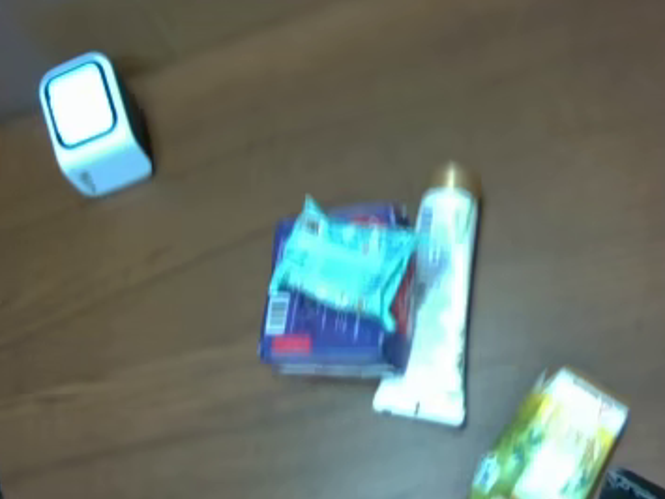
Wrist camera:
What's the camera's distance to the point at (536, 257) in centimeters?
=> 53.0
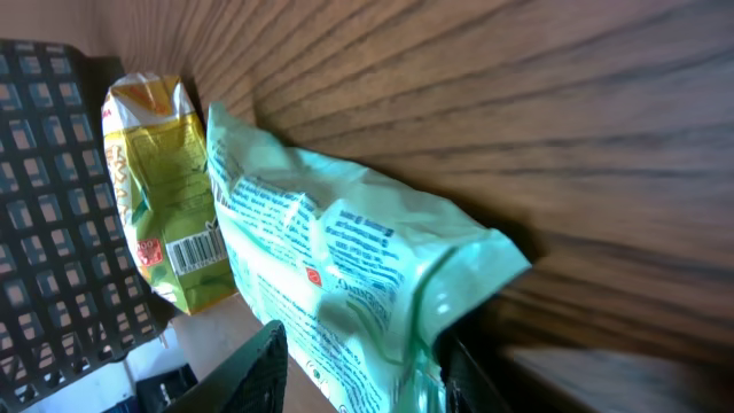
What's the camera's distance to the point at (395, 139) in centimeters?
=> 9.6
